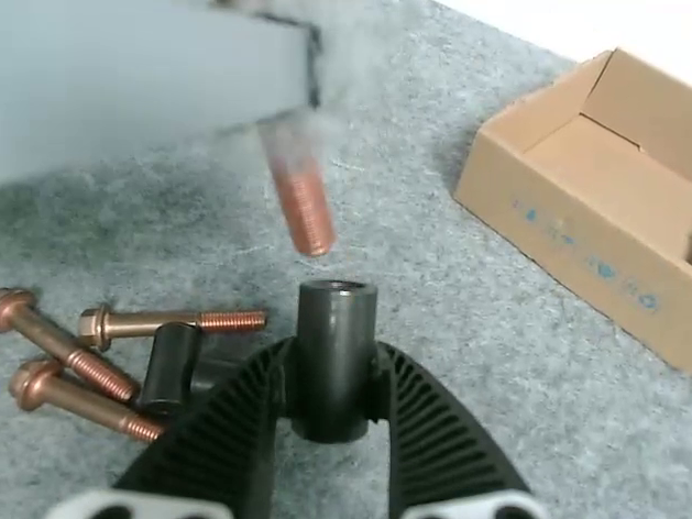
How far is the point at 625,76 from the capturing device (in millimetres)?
317

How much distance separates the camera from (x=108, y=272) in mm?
235

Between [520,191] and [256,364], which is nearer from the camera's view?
[256,364]

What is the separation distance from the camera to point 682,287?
20.8 cm

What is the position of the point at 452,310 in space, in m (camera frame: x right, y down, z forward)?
(0.052, 0.025, 0.238)

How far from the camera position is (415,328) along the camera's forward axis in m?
0.230

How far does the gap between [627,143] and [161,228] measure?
1.004 ft

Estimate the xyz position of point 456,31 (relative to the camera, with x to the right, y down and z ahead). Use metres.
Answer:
(0.092, -0.191, 0.415)

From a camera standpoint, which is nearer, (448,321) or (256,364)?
(256,364)

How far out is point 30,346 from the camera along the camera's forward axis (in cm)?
20.9

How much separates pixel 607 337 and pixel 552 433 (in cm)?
6.4

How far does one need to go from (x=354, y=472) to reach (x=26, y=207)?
0.206 meters

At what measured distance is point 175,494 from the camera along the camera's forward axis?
0.076 metres

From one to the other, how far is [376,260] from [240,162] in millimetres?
102

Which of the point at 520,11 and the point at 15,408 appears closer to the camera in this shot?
the point at 15,408

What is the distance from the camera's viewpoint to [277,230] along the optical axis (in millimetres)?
259

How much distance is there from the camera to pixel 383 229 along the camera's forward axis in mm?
267
